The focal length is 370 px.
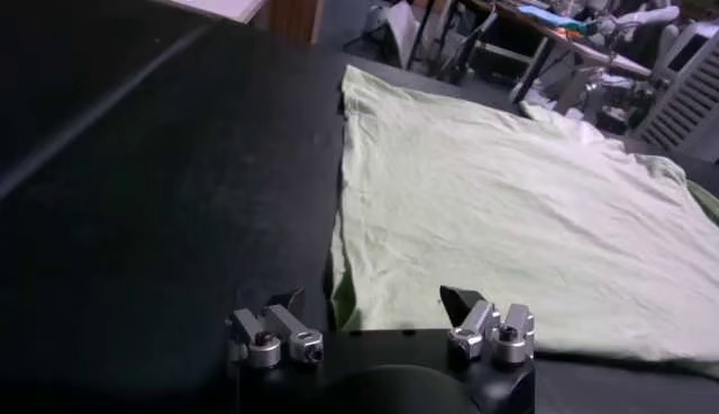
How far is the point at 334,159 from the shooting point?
1.212 feet

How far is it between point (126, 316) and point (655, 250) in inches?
19.84

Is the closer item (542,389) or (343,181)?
(542,389)

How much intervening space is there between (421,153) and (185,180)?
25.3cm

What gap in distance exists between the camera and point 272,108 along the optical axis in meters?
0.412

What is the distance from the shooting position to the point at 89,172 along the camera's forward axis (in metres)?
0.262

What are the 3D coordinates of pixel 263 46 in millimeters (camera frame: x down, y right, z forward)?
(-238, -143, 543)

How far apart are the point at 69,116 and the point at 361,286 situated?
0.917ft

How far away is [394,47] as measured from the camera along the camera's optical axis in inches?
131.87

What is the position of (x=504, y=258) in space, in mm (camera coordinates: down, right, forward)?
(44, 128, 324)

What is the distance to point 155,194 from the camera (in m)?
0.265

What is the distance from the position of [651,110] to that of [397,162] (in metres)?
1.606

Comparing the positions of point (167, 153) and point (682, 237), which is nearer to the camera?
point (167, 153)

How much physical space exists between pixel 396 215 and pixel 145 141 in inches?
8.70

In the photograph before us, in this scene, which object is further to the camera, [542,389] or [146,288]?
[542,389]

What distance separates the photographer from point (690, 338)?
0.312m

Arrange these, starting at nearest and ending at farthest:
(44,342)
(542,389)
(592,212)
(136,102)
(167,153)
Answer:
(44,342), (542,389), (167,153), (136,102), (592,212)

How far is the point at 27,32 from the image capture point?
1.271ft

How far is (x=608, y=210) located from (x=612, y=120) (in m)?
3.129

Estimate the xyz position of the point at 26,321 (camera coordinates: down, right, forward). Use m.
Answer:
(0.055, -0.164, 0.180)

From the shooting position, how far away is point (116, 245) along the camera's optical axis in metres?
0.223

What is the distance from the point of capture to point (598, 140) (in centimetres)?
65.8

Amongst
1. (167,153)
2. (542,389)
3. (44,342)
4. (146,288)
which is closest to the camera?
(44,342)
